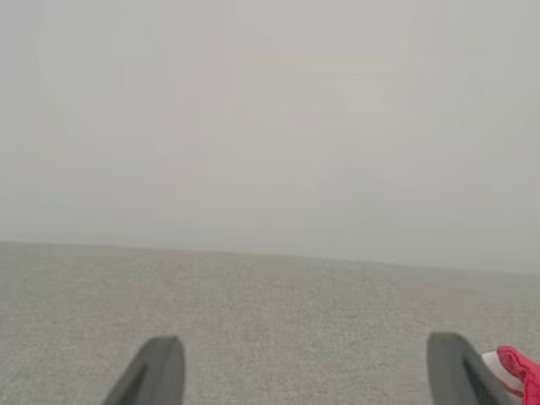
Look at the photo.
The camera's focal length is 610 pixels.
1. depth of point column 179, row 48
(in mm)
Somewhere near 618 mm.
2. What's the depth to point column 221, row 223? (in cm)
Estimated at 68.4 cm.
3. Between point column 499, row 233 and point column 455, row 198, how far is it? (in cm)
Just about 7.3 cm.
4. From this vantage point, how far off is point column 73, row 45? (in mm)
Approximately 616 mm.
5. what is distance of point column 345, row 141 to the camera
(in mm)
652 mm from the camera.
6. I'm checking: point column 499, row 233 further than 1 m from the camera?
No.
